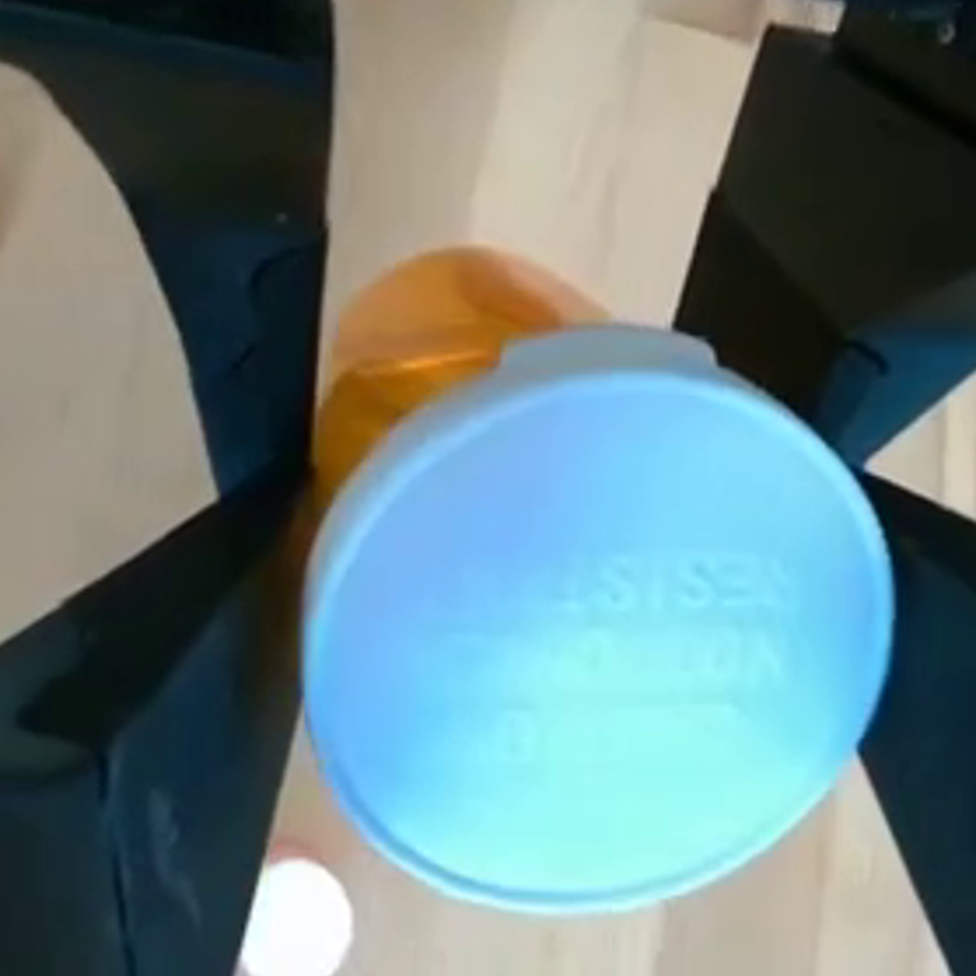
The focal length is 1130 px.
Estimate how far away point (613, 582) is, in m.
0.087
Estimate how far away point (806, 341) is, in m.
0.118
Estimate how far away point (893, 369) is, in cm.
11.5
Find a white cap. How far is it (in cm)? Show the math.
Position in the image: (603, 582)
Edge pixels: (376, 844), (799, 421)
Size in the image = sqrt((799 - 376)**2 + (844 - 421)**2) = 598 px
True size ~ 4.6 cm
Depth = focal length * true size / size in the image = 1130 * 4.6 / 598 = 8.7 cm
